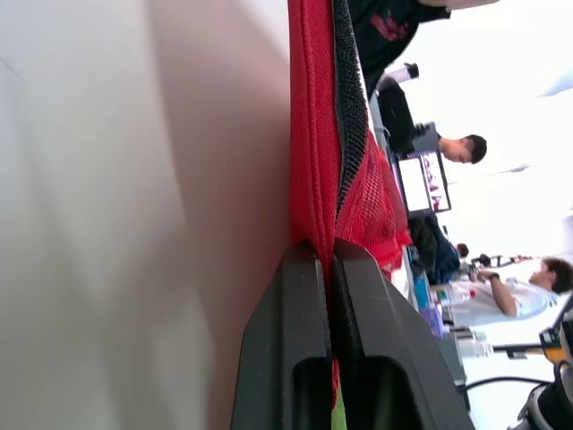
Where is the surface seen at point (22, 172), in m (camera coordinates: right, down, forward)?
(-0.052, -0.009, 0.068)

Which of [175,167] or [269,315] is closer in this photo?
[269,315]

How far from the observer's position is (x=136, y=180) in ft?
0.29

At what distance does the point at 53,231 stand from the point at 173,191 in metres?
0.03

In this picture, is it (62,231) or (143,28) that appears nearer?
(62,231)

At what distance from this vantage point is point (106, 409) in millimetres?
69

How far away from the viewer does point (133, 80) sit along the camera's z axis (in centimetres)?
9.5

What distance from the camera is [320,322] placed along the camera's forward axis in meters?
0.06

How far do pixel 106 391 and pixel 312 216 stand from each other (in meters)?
0.06

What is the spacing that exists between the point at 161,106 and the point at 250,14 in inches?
3.94

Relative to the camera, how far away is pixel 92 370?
6.9 cm

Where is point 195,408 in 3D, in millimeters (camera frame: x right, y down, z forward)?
(-22, 44, 81)

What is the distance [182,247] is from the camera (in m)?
0.09

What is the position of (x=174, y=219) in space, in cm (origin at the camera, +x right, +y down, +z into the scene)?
(-3.0, 0.1, 9.3)

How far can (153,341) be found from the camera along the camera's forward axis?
0.255ft

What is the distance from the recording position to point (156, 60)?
104mm

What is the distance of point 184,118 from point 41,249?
57mm

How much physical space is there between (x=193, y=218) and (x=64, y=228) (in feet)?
0.11

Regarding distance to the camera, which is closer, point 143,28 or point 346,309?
point 346,309

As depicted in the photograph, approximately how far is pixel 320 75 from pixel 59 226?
6.8cm

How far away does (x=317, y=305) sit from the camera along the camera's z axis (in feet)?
0.21
